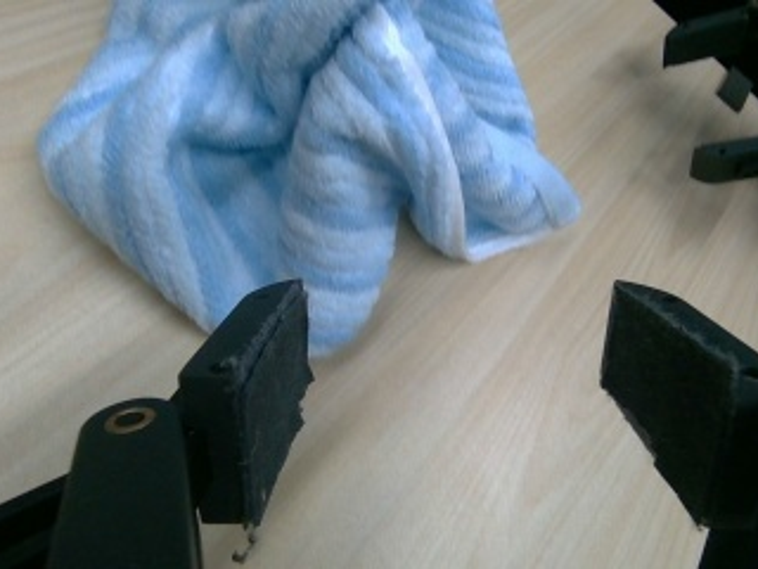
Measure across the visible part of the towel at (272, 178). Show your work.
True size ≈ 16.9 cm
Endpoints: (46, 178), (564, 178)
Size in the image = 564 − 46 = 518 px
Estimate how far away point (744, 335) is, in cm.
25.5
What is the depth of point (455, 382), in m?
0.182
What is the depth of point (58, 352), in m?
0.139
